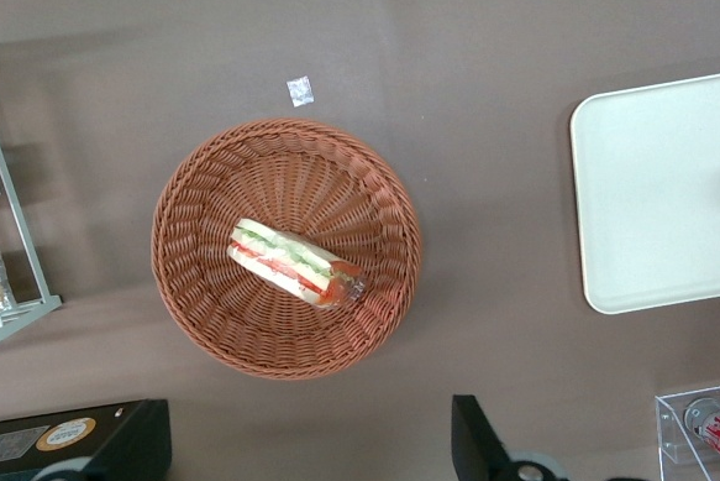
Side of the sandwich with respect to the end effector: left or right?

left

Side of the woven bowl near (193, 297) with respect to the end effector: left or right?

left

Given the gripper's current pointing direction, how far ahead of the fingertips is the sandwich (cm)? Just the number.

31.8

How far forward until the jaws are level with the woven bowl (cm)? Just the number.

38.6

